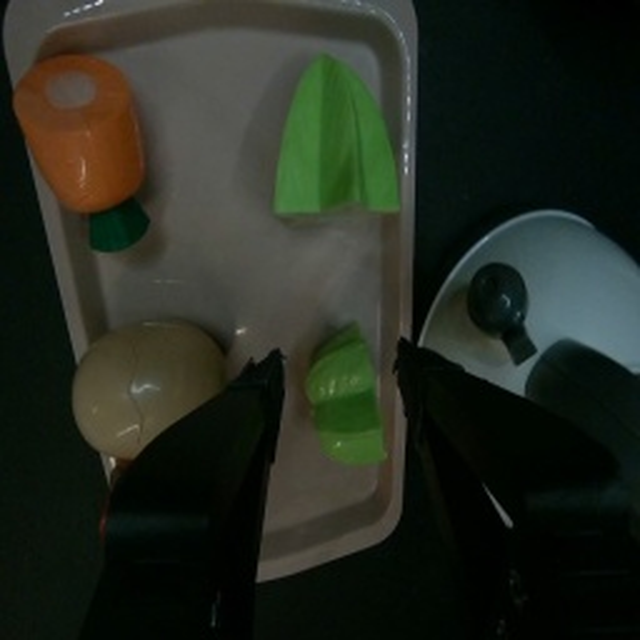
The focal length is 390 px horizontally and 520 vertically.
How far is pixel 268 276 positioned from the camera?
17.9cm

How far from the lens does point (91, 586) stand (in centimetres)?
21.0

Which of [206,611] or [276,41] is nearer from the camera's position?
[206,611]

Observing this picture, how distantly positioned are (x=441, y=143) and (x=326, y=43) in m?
0.064

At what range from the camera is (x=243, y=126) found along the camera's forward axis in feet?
0.523

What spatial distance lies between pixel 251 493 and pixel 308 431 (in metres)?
0.097

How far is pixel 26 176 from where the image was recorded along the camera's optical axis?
0.151 meters

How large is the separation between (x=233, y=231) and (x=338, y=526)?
138mm

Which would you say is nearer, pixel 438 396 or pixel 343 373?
pixel 438 396

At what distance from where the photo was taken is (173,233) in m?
0.165

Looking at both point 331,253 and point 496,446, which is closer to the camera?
point 496,446

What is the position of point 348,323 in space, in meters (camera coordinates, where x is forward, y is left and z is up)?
(0.193, -0.014, -0.001)

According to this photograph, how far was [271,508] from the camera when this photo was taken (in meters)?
0.217

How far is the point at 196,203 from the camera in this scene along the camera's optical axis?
164mm

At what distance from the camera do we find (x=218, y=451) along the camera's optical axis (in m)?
0.083

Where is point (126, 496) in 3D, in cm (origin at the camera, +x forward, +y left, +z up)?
(7.2, 3.6, -2.4)
